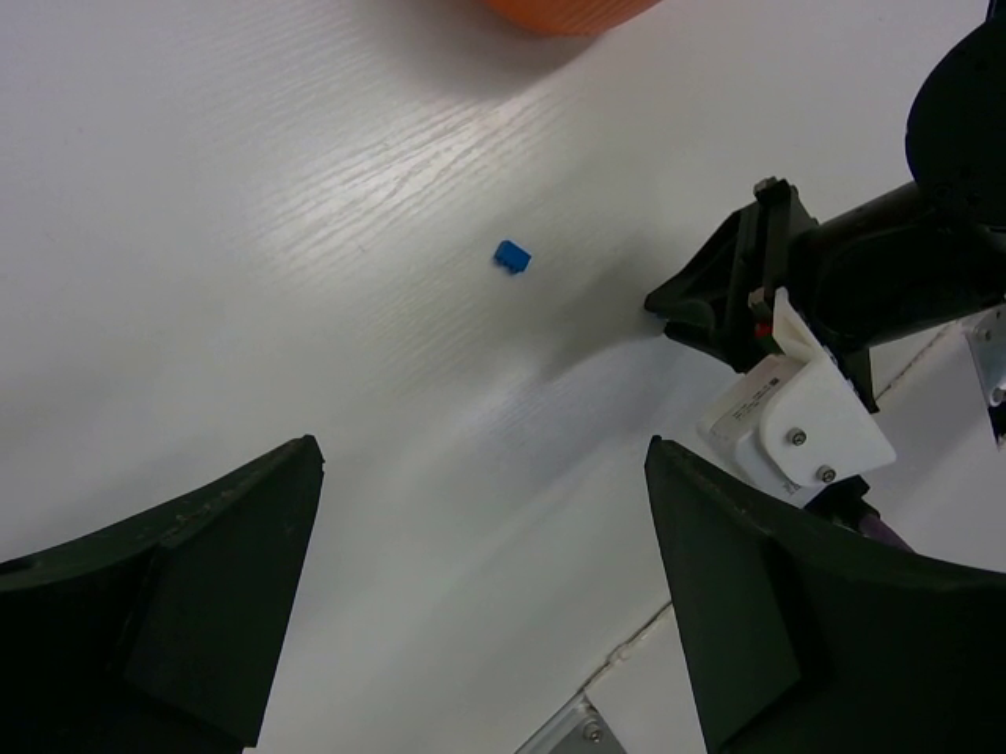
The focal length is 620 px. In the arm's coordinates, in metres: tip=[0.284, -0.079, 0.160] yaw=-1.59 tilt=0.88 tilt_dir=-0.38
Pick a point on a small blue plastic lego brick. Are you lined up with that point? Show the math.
Small blue plastic lego brick: pixel (511, 258)
Where the gripper would land if lowered vertically: (364, 397)
Gap right in the image ~ 0.076 m
Gap up in the image ~ 0.067 m
Image right, in the arm's axes = (cos(yaw), sin(yaw)) = (cos(-1.59), sin(-1.59)) = (-0.019, -1.000)
Image up, in the arm's axes = (-sin(yaw), cos(yaw)) = (1.000, -0.019)
Move = gap right * image right + gap up * image up = 0.076 * (-0.019, -1.000) + 0.067 * (1.000, -0.019) = (0.066, -0.077) m
Target = tip + move = (0.284, -0.079) + (0.066, -0.077) = (0.350, -0.156) m
Distance to move = sqrt(0.066**2 + (-0.077)**2) = 0.101 m
Lined up (within 0.02 m)? 0.101 >= 0.02, so no
